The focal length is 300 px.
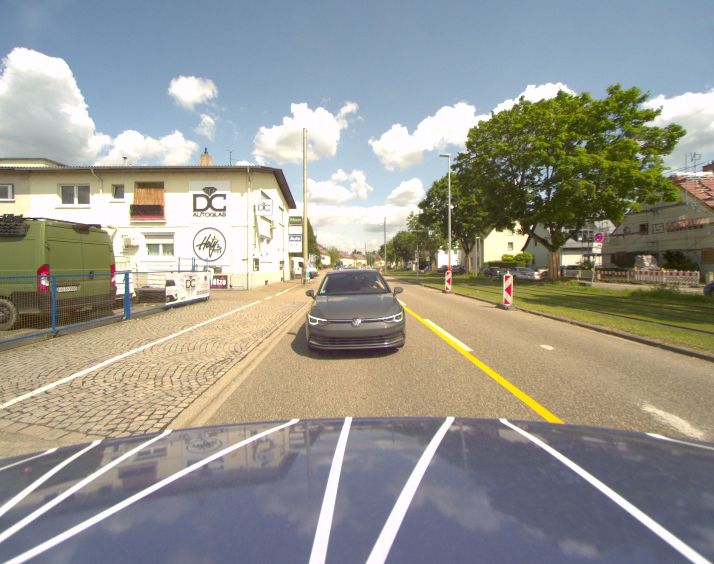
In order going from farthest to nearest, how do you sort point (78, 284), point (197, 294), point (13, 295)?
point (197, 294), point (78, 284), point (13, 295)

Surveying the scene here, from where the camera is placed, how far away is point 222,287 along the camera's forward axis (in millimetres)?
17755

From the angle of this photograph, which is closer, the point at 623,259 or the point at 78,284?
the point at 78,284

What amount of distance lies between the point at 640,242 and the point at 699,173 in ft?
24.8

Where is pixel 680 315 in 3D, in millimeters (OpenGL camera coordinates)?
(10369, -1062, -10019)

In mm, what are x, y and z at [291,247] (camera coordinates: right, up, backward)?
(-6190, 3304, -28112)

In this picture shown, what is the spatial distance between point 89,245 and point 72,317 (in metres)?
1.88

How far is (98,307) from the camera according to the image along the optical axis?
26.2ft

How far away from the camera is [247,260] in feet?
57.8

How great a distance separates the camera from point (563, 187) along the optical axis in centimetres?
1938

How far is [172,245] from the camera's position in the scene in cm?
1777

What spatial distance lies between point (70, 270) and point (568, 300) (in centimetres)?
1811

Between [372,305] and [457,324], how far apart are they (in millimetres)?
3703

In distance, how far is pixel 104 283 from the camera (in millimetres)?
8139

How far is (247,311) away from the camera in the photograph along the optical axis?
1040 cm

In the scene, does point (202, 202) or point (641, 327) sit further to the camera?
point (202, 202)

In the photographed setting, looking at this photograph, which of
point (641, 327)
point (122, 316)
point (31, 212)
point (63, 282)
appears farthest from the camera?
point (31, 212)

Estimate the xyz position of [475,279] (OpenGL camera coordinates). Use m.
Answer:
(12.27, 0.32, -31.75)

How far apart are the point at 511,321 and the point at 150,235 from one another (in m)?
19.3

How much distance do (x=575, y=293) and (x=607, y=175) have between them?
23.8 ft

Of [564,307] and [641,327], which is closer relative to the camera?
[641,327]

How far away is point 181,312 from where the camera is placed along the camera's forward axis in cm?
1000

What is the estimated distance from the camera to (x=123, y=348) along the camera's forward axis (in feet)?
19.0
